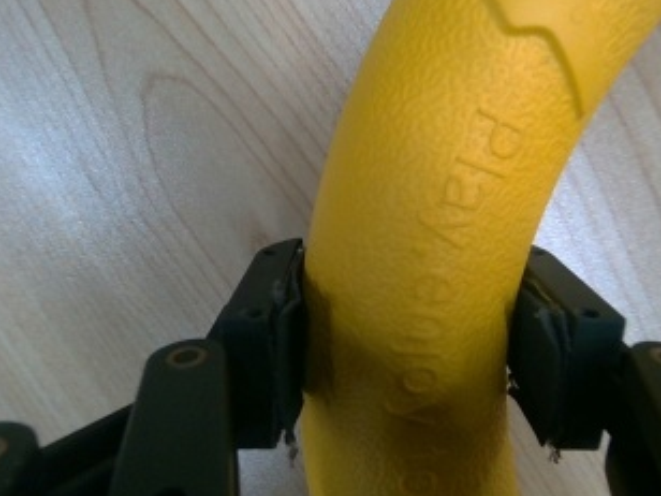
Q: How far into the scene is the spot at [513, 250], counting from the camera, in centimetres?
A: approx. 6.7 centimetres
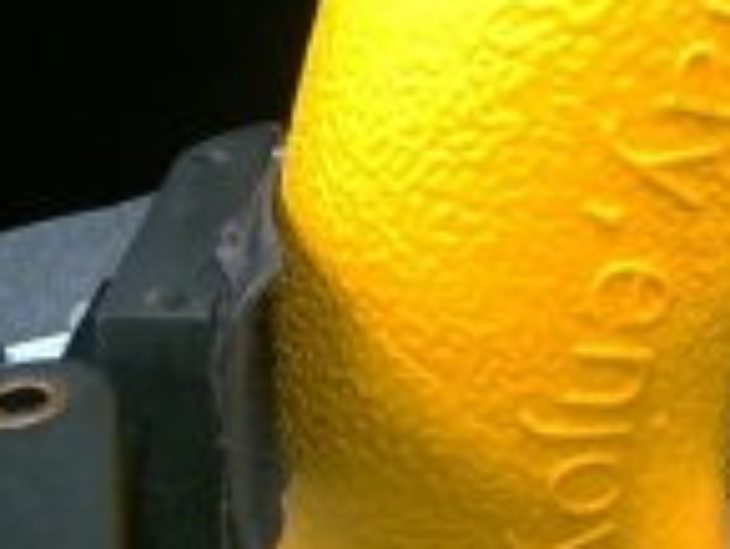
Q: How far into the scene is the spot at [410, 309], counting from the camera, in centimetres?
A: approx. 7.6 centimetres
